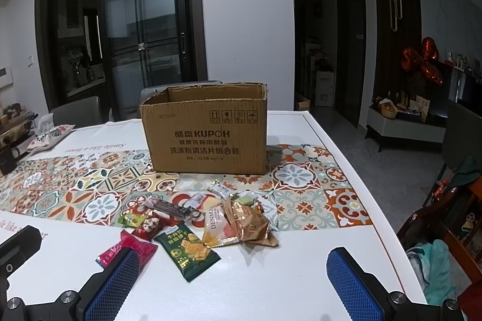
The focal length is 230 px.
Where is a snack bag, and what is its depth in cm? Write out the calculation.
Position in the image: (192, 257)
Endpoints: (172, 259), (199, 239)
Size in the image = √((199 − 172)² + (259 − 239)²) = 34 px
True size ≈ 4.4 cm
Depth = focal length × true size / size in the image = 230 × 4.4 / 34 = 29.8 cm
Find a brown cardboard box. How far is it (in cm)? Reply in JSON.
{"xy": [206, 128], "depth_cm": 39.1}
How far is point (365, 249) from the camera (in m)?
0.27
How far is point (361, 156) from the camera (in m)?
1.96
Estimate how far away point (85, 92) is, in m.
2.04
